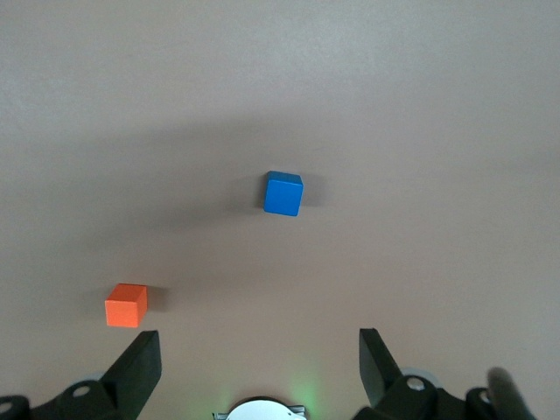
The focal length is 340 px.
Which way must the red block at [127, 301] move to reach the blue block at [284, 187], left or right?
Right

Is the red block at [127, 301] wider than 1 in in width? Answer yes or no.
Yes

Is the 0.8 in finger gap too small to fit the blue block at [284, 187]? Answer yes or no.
Yes

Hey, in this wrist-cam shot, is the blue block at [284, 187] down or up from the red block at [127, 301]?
Up

